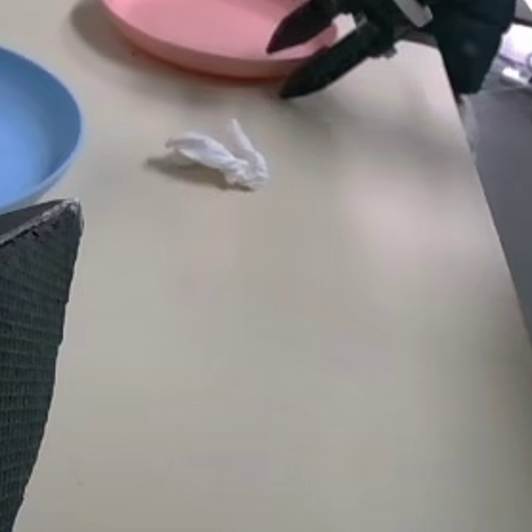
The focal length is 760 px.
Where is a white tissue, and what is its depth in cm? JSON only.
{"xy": [234, 157], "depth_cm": 43.0}
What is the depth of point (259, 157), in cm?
44.0
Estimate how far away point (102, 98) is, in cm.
47.8
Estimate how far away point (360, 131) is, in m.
0.52
